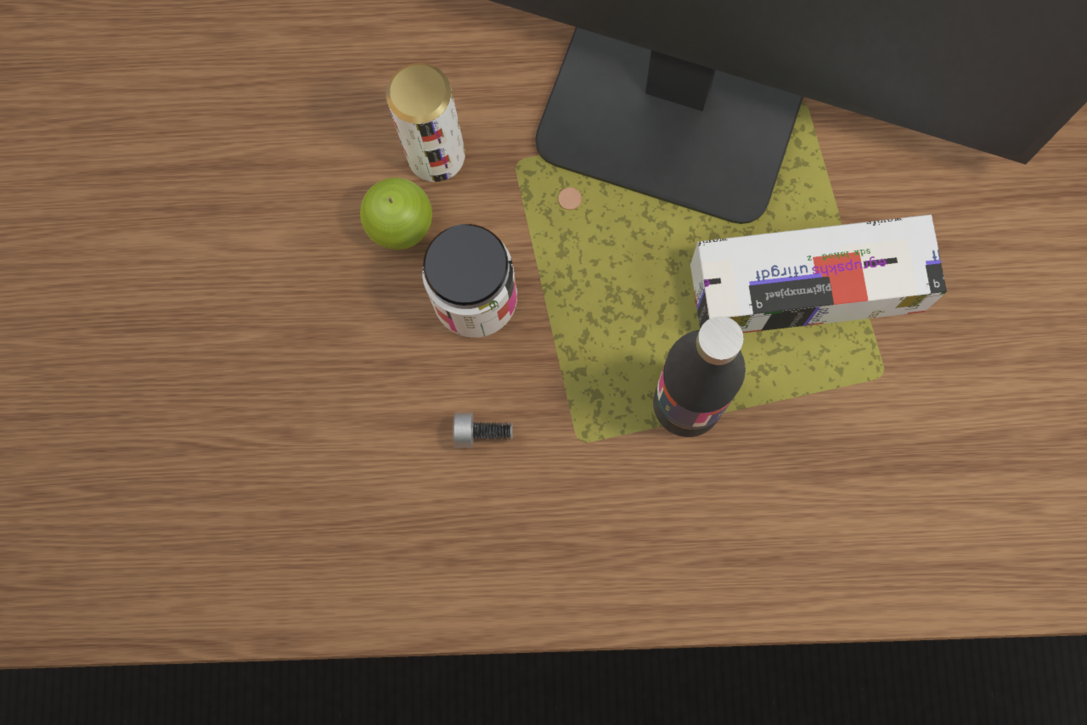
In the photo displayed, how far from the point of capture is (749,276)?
0.967 m

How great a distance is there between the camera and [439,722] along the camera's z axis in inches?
65.30

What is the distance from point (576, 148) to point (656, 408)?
250mm

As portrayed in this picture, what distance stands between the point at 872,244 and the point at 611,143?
250 mm

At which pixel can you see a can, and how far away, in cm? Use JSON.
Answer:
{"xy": [426, 121], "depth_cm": 93.4}

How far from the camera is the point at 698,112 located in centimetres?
105.9

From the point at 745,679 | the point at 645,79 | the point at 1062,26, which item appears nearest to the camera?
the point at 1062,26

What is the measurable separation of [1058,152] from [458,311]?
566mm

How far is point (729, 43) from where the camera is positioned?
913 mm

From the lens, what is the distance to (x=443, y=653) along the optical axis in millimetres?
967

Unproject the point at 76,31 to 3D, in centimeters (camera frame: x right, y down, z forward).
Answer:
(-44.4, -31.4, 110.4)

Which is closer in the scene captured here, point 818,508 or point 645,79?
point 818,508

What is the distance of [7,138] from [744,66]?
67.6cm

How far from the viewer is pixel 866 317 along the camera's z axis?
1015 mm

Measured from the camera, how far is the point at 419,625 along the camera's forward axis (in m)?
0.973

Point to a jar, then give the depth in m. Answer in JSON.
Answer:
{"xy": [470, 280], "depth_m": 0.934}

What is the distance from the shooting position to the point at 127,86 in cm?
109.0

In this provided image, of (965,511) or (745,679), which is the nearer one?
(965,511)

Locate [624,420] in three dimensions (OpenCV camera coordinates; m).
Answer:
(0.070, 0.050, 1.007)
